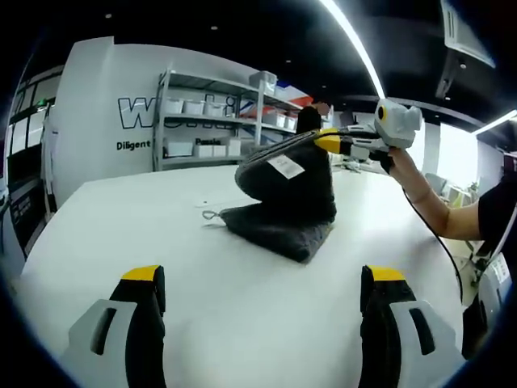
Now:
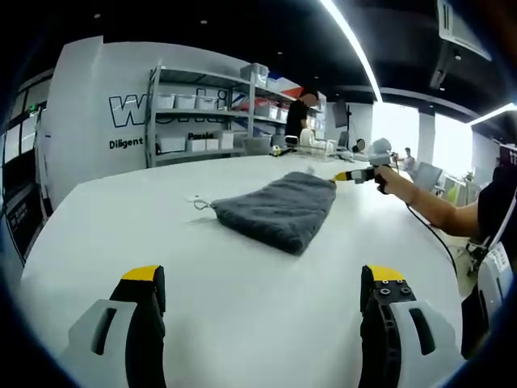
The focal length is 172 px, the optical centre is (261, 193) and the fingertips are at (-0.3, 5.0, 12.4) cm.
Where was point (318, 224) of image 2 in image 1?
[325, 234]
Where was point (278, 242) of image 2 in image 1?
[284, 251]
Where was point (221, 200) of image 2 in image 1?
[230, 209]
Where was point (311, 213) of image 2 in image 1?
[318, 224]
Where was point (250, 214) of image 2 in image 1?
[257, 222]
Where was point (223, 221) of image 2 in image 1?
[230, 229]
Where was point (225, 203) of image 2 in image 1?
[233, 211]
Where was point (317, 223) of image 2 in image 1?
[324, 233]
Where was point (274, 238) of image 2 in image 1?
[280, 246]
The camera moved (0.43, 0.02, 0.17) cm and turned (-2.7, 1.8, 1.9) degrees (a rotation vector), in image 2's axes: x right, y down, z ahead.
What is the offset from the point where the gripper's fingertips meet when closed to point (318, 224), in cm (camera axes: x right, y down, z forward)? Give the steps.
Same point in image 1: (325, 234)
Lens distortion: small
Without the rotation = (325, 234) rotated by (2.7, -1.8, -1.9) degrees = (319, 223)
Shift in x = 319 - 318 = 1 px, too small to triangulate
Depth ~ 29.1 cm
Right of the camera ~ 10.2 cm
Down from the camera ~ 5.5 cm
Offset = (right, down, depth) - fingertips = (10.2, 5.5, 29.1) - (-0.3, 5.0, 12.4) = (10.5, 0.5, 16.7) cm
Between the fingers? no
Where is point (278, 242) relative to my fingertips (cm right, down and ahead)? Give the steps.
Same point in image 1: (284, 251)
Lens distortion: small
Without the rotation = (284, 251) rotated by (2.7, -1.8, -1.9) degrees = (280, 241)
Shift in x = 280 - 278 = 2 px, too small to triangulate
Depth ~ 23.9 cm
Right of the camera ~ 2.4 cm
Down from the camera ~ 7.1 cm
Offset = (right, down, depth) - fingertips = (2.4, 7.1, 23.9) - (-0.3, 5.0, 12.4) = (2.7, 2.1, 11.5) cm
Between the fingers? no
